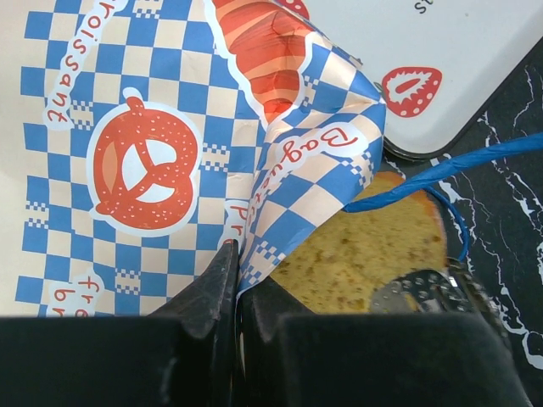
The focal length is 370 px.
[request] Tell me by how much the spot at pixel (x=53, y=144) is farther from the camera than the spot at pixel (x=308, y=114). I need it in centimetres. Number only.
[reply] 8.3
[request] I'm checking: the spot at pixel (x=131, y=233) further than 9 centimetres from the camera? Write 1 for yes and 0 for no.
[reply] 1
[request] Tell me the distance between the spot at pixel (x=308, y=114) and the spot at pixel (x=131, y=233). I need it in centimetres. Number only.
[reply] 13.6
